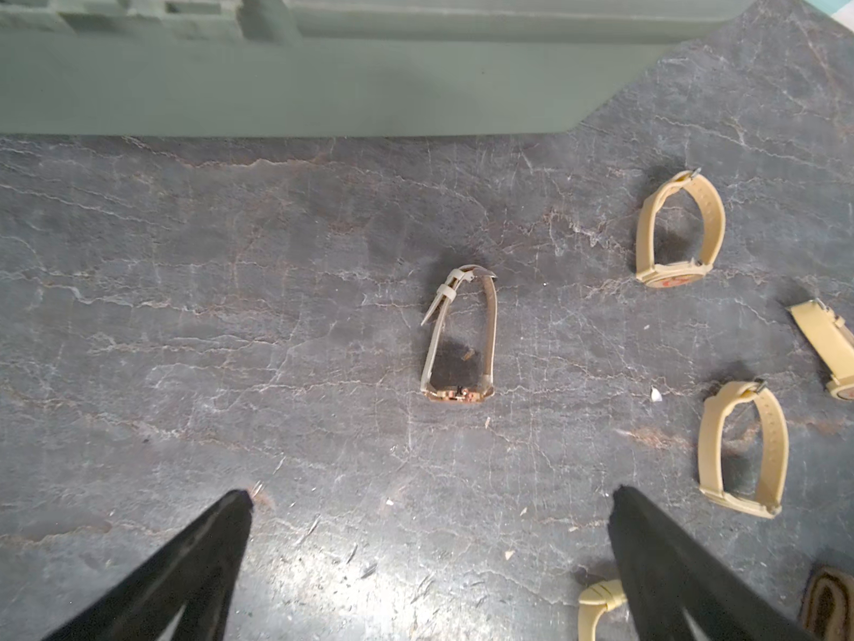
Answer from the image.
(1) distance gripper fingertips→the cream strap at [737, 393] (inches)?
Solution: Around 9.2 in to the cream strap at [737, 393].
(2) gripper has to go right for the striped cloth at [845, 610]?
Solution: yes
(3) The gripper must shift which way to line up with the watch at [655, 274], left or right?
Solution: Hmm, right.
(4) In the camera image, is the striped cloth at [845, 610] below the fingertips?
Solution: Yes.
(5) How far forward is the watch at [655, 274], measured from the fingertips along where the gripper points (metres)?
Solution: 0.141 m more.
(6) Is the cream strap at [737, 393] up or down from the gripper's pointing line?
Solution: Move the gripper down.
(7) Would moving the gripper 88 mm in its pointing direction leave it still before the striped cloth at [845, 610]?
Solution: no
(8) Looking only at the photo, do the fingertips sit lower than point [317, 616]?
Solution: No.
